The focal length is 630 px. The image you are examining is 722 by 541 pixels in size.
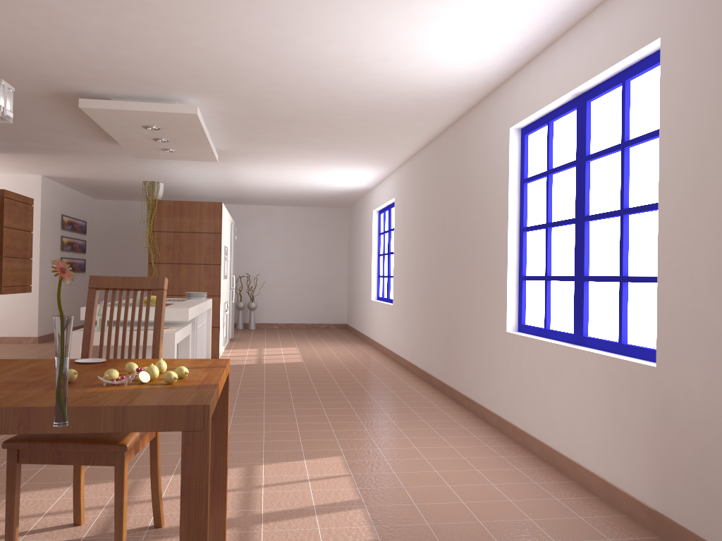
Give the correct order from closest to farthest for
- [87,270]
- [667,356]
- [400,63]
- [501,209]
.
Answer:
[667,356]
[400,63]
[501,209]
[87,270]

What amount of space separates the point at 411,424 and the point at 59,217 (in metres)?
7.89

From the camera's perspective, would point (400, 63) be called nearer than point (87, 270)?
Yes

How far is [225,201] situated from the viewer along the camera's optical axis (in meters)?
12.1

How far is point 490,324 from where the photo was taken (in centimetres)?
470

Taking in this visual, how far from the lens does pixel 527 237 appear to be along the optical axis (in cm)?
441

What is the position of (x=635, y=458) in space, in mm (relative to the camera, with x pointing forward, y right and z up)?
(2835, 1245, -852)

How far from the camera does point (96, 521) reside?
2.69 metres

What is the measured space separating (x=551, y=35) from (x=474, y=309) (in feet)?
7.25

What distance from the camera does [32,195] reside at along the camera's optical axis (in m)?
9.26

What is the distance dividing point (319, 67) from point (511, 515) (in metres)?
3.03

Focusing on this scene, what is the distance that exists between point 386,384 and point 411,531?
3.60m

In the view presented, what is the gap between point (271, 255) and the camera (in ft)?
41.8

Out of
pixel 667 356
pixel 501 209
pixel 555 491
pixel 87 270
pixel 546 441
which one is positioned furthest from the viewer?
pixel 87 270

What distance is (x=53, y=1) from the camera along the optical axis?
3.29 metres

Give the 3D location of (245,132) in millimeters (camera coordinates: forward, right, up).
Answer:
(6255, -1153, 1379)

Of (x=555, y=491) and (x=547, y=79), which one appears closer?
(x=555, y=491)

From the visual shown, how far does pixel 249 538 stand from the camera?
2549 millimetres

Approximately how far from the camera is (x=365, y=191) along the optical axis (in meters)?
10.4

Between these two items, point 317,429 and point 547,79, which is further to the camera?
point 317,429

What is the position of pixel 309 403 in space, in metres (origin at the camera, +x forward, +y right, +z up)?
(5.28, -0.44, -1.12)

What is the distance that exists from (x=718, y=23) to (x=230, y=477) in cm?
303

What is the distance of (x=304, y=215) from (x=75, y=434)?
425 inches
